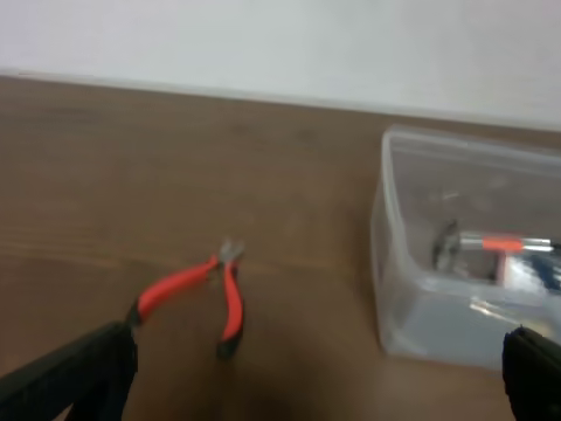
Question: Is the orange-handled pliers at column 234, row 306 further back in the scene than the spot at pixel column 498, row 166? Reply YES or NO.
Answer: NO.

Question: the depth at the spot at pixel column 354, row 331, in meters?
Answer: About 0.294 m.

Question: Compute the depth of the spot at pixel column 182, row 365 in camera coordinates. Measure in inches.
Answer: About 10.5 in.

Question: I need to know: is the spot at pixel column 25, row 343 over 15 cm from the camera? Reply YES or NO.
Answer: YES.

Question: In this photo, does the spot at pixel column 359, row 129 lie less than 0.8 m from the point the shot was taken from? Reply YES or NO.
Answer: YES.

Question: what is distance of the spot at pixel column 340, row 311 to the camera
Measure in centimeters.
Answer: About 30.8 cm.

